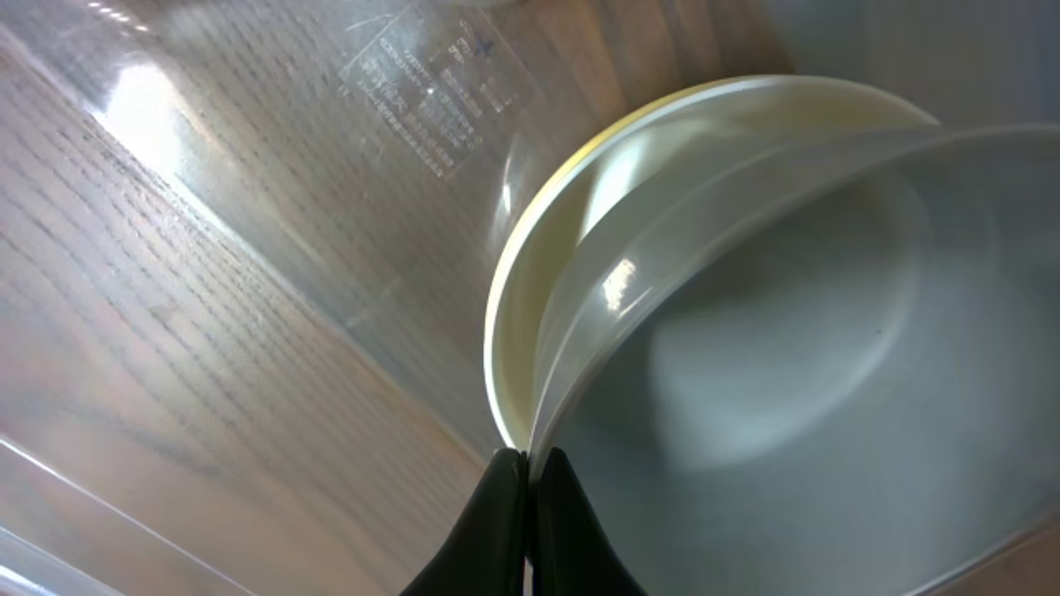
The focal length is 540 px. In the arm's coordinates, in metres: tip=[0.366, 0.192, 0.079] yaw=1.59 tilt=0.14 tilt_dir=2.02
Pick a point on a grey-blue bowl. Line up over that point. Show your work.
Grey-blue bowl: pixel (795, 331)
Where the gripper would land: (492, 311)
Error right in the picture ≈ 0.083 m
Error up in the picture ≈ 0.003 m
Picture right, in the arm's axes = (cos(yaw), sin(yaw)) = (cos(1.59), sin(1.59)) = (-0.019, 1.000)
Picture up, in the arm's axes = (-sin(yaw), cos(yaw)) = (-1.000, -0.019)
Move = error right × picture right + error up × picture up = 0.083 × (-0.019, 1.000) + 0.003 × (-1.000, -0.019) = (-0.005, 0.083) m
New position = tip + move = (0.366, 0.192) + (-0.005, 0.083) = (0.361, 0.275) m
Distance to move = √((-0.005)² + 0.083²) = 0.083 m
Lined up before the move (within 0.02 m)? 0.083 ≥ 0.02, so no
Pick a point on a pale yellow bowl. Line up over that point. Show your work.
Pale yellow bowl: pixel (547, 264)
Where the gripper would land: (492, 311)
Error right in the picture ≈ 0.017 m
Error up in the picture ≈ 0.016 m
Picture right, in the arm's axes = (cos(yaw), sin(yaw)) = (cos(1.59), sin(1.59)) = (-0.019, 1.000)
Picture up, in the arm's axes = (-sin(yaw), cos(yaw)) = (-1.000, -0.019)
Move = error right × picture right + error up × picture up = 0.017 × (-0.019, 1.000) + 0.016 × (-1.000, -0.019) = (-0.016, 0.017) m
New position = tip + move = (0.366, 0.192) + (-0.016, 0.017) = (0.350, 0.209) m
Distance to move = √((-0.016)² + 0.017²) = 0.023 m
Lined up before the move (within 0.02 m)? 0.023 ≥ 0.02, so no
